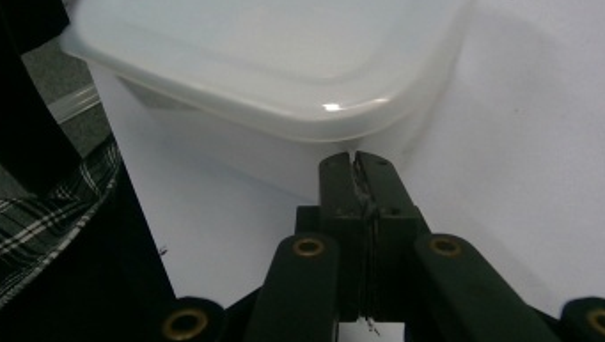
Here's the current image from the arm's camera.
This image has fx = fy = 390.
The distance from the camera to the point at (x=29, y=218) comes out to 224 millimeters.
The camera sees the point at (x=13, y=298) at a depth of 193 millimeters.
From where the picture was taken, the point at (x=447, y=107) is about 166 millimeters away.
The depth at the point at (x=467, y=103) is 165 millimeters.
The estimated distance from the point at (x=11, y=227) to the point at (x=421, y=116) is 223 millimeters.
